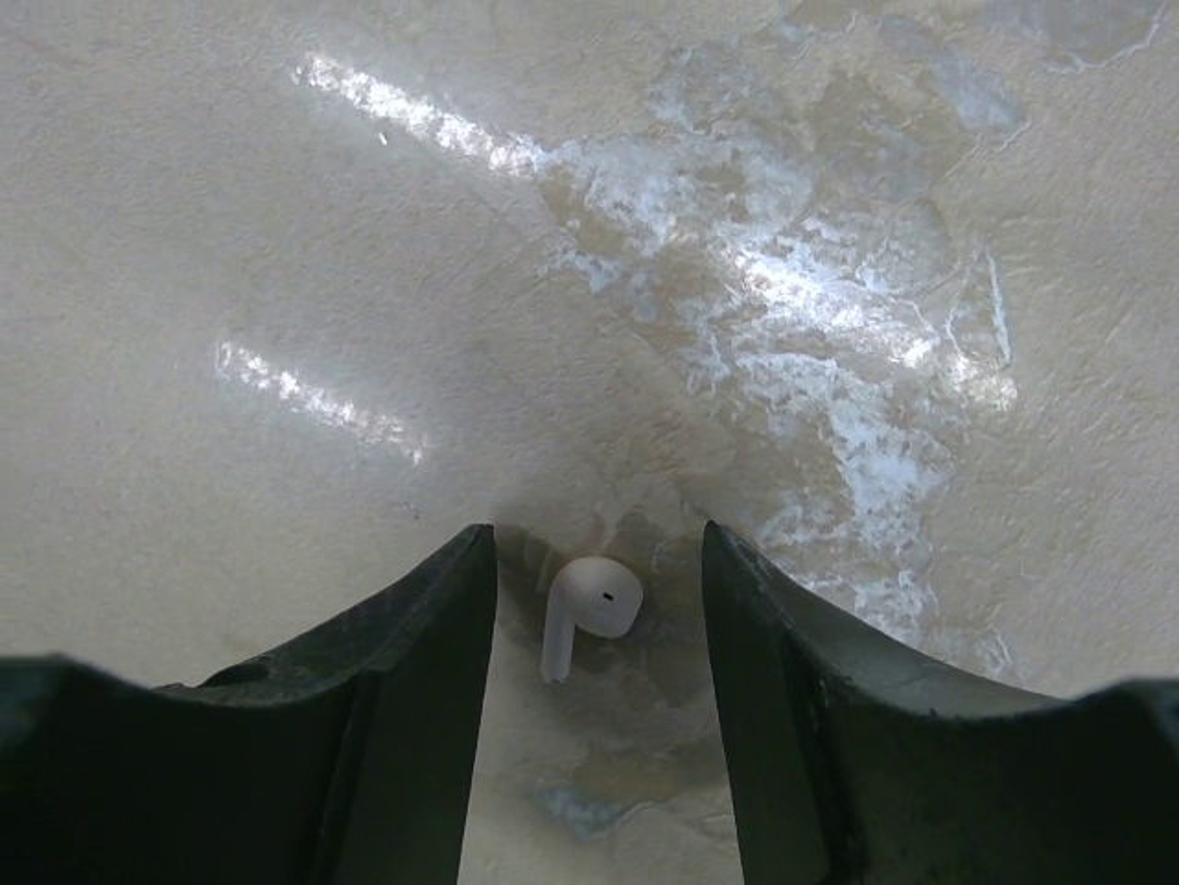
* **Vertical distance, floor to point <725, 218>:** 0 in
